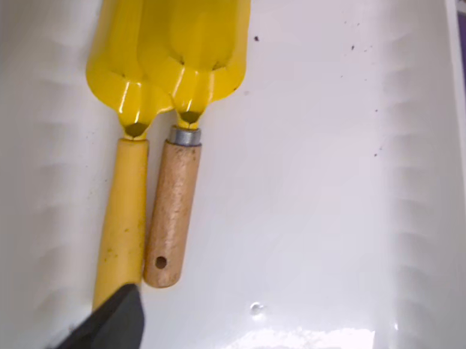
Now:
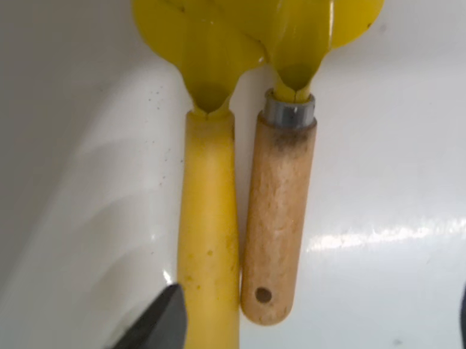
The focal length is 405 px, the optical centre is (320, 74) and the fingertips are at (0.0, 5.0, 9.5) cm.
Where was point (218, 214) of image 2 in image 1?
[134, 204]
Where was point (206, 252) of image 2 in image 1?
[124, 229]
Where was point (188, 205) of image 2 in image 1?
[114, 198]
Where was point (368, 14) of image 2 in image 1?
[234, 83]
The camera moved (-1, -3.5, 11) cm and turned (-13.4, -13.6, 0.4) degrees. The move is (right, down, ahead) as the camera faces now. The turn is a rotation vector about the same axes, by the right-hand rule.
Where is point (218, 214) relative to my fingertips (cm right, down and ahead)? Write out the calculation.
Same point in image 1: (134, 204)
Lens distortion: small
With the camera's turn undone = (134, 204) rotated by (13.4, 13.6, -0.4) degrees = (247, 100)
Parallax in y = 100 - 214 = -114 px
Pixels from centre = 100 - 74 = 26 px
Depth = (focal length · move down - pixels from centre · move ahead) / parallax = (405 · (-3.5) - 26 · 11) / (-114) = (-1417.5 - 286) / (-114) = -1703.5 / (-114) = 14.9 cm
Right of the camera ≈ -3.8 cm
Down from the camera ≈ 4.8 cm
From the fingertips = (right, down, depth) - fingertips = (-3.8, 4.8, 14.9) - (0.0, 5.0, 9.5) = (-3.8, -0.2, 5.4) cm
Between the fingers? no
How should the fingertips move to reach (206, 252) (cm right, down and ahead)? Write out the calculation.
Same point in image 1: (124, 229)
Lens distortion: small
With the camera's turn undone = (124, 229) rotated by (13.4, 13.6, -0.4) degrees = (240, 121)
Parallax in y = 121 - 252 = -131 px
Pixels from centre = 121 - 74 = 47 px
Depth = (focal length · move down - pixels from centre · move ahead) / parallax = (405 · (-3.5) - 47 · 11) / (-131) = (-1417.5 - 517) / (-131) = -1934.5 / (-131) = 14.8 cm
Right of the camera ≈ -4.2 cm
Down from the camera ≈ 6.1 cm
From the fingertips = (right, down, depth) - fingertips = (-4.2, 6.1, 14.8) - (0.0, 5.0, 9.5) = (-4.2, 1.1, 5.3) cm
Between the fingers? no
